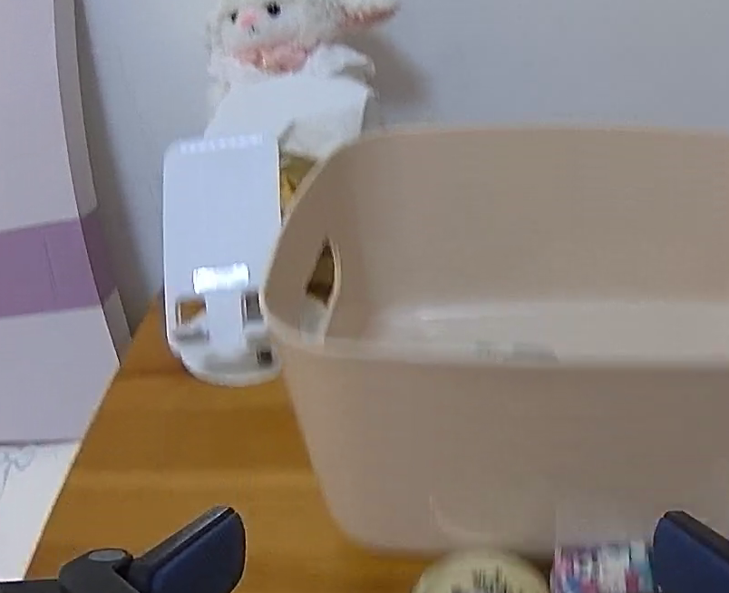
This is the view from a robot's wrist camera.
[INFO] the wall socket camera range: not in view
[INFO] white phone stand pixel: (220, 252)
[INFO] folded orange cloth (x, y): can't see any folded orange cloth
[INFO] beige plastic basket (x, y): (641, 416)
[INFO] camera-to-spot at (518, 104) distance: 0.644 metres
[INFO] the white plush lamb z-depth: 0.511 metres
